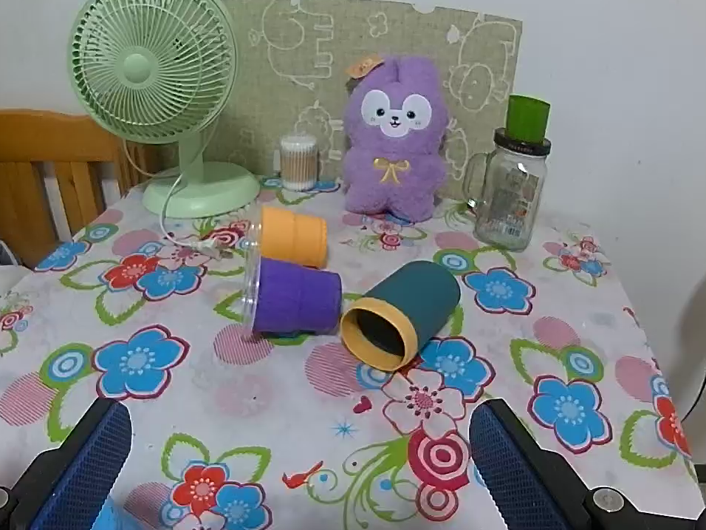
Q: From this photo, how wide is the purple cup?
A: I'd estimate 2.2 in.
